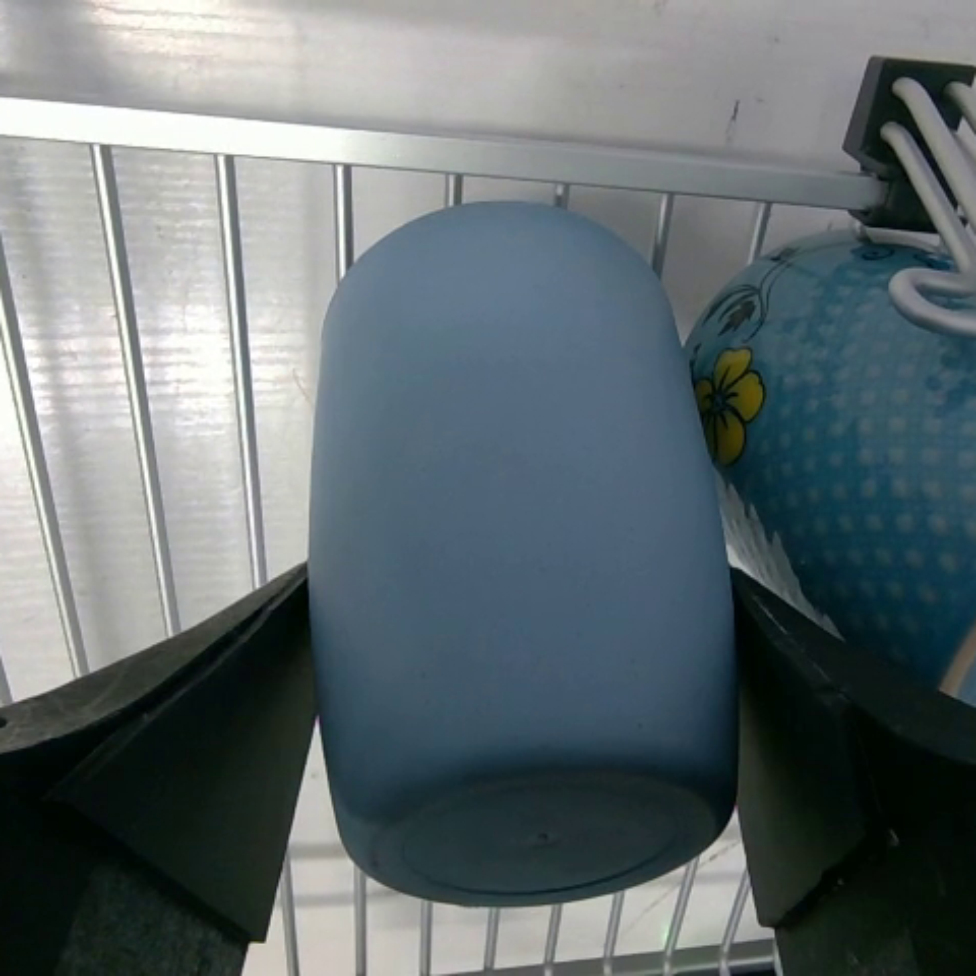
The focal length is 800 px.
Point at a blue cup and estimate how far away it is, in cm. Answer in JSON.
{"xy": [521, 468], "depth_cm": 10.8}
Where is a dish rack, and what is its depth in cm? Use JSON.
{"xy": [188, 127], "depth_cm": 13.8}
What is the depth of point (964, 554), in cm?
11.0
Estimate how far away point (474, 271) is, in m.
0.129
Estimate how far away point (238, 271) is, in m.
0.204
